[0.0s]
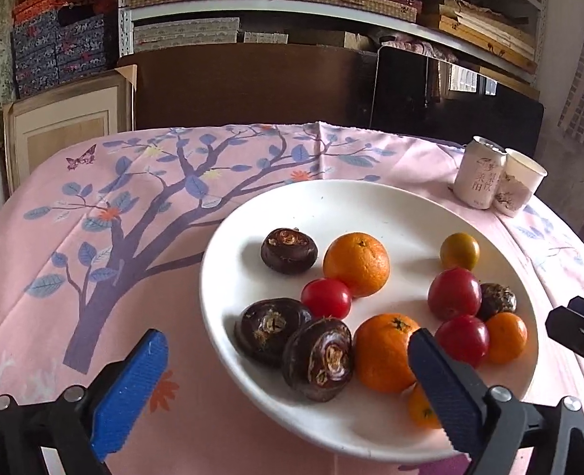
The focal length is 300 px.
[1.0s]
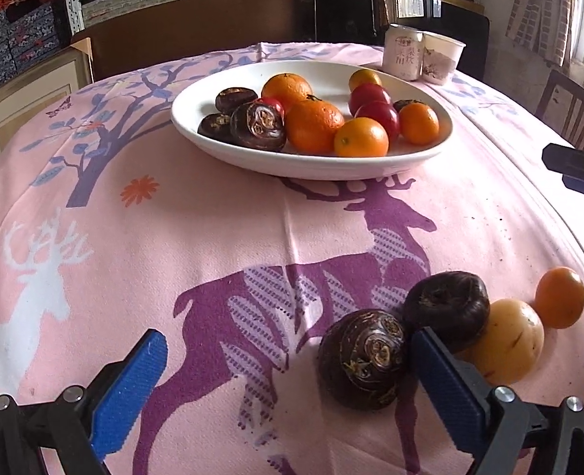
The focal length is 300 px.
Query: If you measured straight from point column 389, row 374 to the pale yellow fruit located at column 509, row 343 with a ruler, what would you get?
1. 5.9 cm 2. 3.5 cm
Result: 1
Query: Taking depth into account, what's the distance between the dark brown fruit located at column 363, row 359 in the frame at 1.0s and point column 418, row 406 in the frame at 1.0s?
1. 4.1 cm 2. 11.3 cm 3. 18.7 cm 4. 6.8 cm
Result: 1
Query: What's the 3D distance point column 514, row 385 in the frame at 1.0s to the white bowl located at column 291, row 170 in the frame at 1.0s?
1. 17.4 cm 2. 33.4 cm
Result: 1
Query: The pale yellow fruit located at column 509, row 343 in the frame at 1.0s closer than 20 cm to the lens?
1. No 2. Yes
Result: 2
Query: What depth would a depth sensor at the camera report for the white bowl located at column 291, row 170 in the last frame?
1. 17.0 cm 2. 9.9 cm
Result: 1
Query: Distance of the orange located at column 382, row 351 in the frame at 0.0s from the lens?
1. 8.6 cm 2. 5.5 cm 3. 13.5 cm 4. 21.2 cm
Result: 3
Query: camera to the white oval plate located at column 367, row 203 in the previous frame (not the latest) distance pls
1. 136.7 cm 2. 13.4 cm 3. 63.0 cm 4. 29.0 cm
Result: 4
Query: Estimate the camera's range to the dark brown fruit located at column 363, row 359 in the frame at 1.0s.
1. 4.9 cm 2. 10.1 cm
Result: 2
